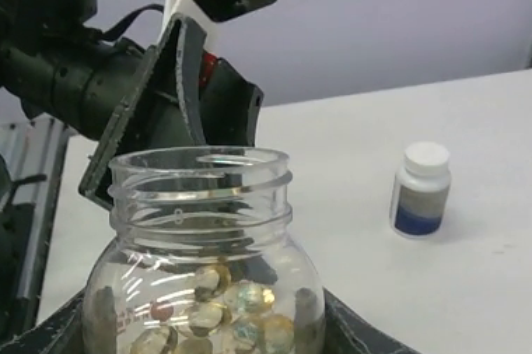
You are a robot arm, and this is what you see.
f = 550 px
fingertips—the bottle located at (205, 309) distance?
52 mm away.
